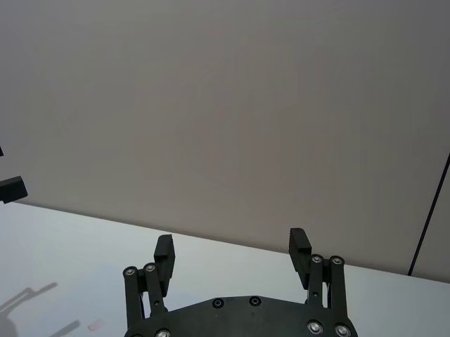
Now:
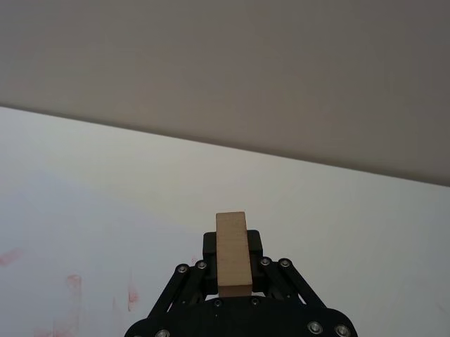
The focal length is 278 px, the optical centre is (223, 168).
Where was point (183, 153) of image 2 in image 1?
[204, 248]
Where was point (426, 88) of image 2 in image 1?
[359, 209]
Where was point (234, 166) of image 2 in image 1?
[242, 258]
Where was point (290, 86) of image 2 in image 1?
[278, 205]
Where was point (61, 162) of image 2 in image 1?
[114, 255]
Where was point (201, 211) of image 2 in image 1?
[223, 291]
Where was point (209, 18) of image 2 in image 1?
[228, 165]
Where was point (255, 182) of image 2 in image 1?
[258, 270]
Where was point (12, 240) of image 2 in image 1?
[88, 314]
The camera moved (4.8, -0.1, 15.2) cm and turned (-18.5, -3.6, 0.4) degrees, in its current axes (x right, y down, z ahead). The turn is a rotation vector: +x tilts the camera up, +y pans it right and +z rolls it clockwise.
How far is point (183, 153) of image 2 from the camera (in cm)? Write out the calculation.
In image 1: (204, 248)
Lens distortion: small
Corrected for the turn = (204, 248) rotated by (18.5, 3.6, -0.4) degrees = (222, 156)
Shift in x = 222 - 183 = 39 px
Pixels from centre = 222 - 223 = -1 px
Depth = (focal length * move right - pixels from centre * move ahead) / shift = (278 * 4.8 - (-1) * 15.2) / 39 = (1334.4 - (-15.2)) / 39 = 1349.6 / 39 = 34.6 cm
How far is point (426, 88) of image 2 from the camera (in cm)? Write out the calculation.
In image 1: (359, 209)
Lens distortion: small
Corrected for the turn = (359, 209) rotated by (18.5, 3.6, -0.4) degrees = (382, 117)
Shift in x = 382 - 426 = -44 px
Pixels from centre = 382 - 223 = 159 px
Depth = (focal length * move right - pixels from centre * move ahead) / shift = (278 * 4.8 - 159 * 15.2) / (-44) = (1334.4 - 2416.8) / (-44) = -1082.4 / (-44) = 24.6 cm
